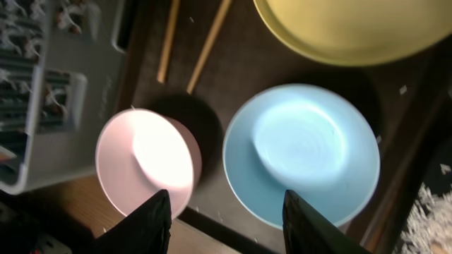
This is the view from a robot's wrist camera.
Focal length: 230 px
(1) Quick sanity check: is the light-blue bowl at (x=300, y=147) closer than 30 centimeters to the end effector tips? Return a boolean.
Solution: True
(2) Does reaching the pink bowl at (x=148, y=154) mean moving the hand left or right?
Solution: left
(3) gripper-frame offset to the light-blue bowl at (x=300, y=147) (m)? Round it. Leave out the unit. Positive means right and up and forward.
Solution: (0.07, -0.04, 0.13)
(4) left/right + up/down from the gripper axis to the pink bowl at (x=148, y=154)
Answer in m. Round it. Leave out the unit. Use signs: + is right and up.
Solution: (-0.09, -0.08)
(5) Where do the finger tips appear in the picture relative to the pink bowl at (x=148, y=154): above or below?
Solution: Below
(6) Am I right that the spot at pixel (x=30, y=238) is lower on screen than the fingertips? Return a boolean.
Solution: True
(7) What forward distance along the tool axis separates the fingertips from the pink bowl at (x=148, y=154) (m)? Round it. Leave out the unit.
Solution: 0.17
